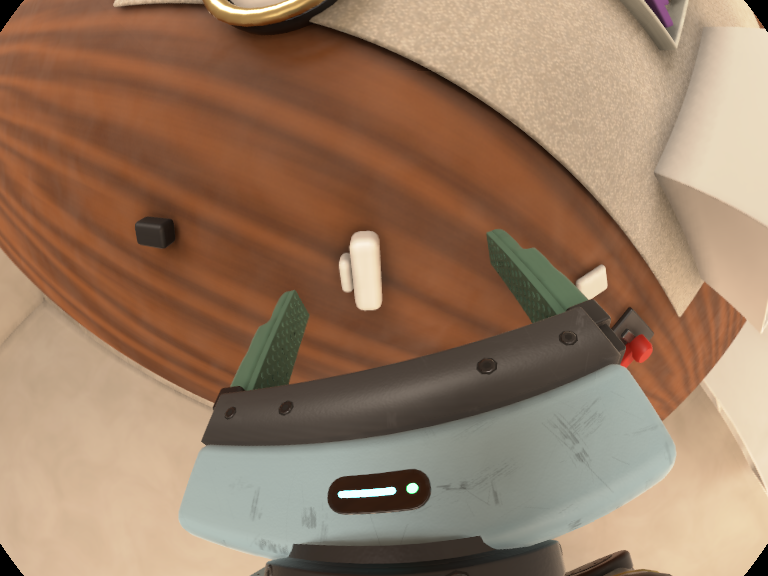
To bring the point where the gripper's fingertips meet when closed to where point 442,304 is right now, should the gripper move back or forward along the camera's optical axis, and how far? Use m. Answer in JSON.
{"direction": "forward", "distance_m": 0.057}

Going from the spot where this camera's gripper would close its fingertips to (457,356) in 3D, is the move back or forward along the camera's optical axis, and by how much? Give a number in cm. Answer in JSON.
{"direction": "back", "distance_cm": 9.1}

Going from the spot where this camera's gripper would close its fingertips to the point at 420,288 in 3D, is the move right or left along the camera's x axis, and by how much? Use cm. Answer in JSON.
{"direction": "right", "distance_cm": 2.2}

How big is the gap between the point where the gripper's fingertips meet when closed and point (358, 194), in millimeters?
56

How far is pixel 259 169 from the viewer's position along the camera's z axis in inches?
6.03

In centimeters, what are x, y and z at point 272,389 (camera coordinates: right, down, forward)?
(-3.2, 2.9, 7.1)

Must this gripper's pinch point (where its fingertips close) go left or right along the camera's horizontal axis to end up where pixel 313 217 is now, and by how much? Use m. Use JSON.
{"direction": "left", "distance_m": 0.050}

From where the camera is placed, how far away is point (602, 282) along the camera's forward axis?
19.2cm

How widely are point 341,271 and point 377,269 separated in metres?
0.02

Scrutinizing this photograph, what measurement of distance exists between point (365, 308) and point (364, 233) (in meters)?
0.05

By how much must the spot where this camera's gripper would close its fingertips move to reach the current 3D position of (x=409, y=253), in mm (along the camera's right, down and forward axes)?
(13, -17, 34)

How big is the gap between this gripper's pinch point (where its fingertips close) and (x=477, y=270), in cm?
7.6

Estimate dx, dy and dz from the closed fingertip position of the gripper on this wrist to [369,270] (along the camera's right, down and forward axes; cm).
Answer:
(-1.3, -0.4, 1.6)

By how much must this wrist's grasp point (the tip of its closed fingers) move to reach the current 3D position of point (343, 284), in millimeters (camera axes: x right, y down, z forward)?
(-30, 4, 25)

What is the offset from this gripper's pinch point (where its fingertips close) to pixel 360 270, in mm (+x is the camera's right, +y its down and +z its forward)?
(-19, -4, 16)

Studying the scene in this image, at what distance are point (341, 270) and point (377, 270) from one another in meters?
0.02

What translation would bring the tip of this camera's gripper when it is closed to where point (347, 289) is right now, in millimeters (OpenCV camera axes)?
(-28, 8, 26)

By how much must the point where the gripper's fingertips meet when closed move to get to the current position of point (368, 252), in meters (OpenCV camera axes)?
(-0.013, -0.014, 0.009)

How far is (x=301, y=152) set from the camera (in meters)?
0.15

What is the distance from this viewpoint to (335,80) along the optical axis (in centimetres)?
12.7
